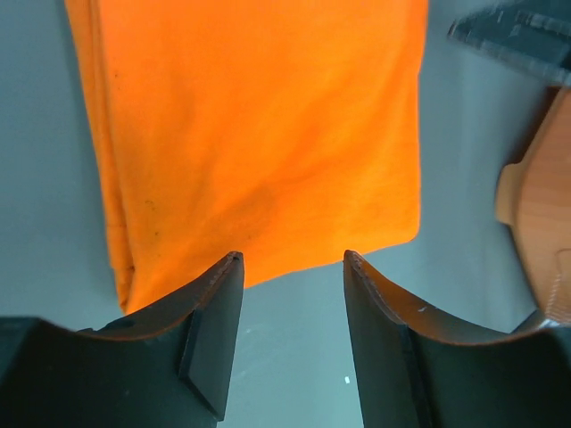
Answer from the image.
How far into the scene is the orange t-shirt @ (260, 125), counting from the camera? Report lengths in mm. A rough figure will do.
Answer: approximately 189 millimeters
How far into the scene is point (335, 70), counting from the camera? Report lengths in mm. A rough figure will do.
Answer: approximately 214 millimeters
How far into the scene is point (442, 121), counting from the camera? Report lengths in mm. A rough figure will do.
Answer: approximately 319 millimeters
How far into the scene is point (194, 127), counting from the camera? Report lengths in mm. A rough figure will do.
Answer: approximately 168 millimeters
How far into the scene is point (488, 292), counting from the camera? Report lengths in mm. A rough figure will do.
Answer: approximately 432 millimeters
How far into the scene is point (518, 168), counting from the camera? Report lengths in mm. A rough figure will do.
Answer: approximately 383 millimeters
